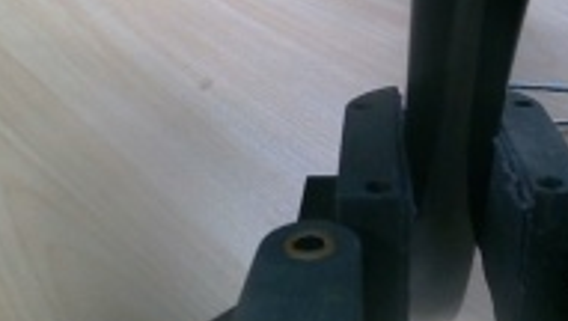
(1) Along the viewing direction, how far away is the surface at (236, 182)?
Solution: roughly 9.1 inches
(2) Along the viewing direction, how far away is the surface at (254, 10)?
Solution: roughly 11.6 inches
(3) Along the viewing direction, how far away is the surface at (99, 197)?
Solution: roughly 9.7 inches
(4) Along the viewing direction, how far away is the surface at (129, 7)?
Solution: roughly 12.7 inches
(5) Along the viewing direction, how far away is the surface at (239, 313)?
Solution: roughly 2.5 inches
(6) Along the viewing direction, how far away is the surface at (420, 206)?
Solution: roughly 3.7 inches
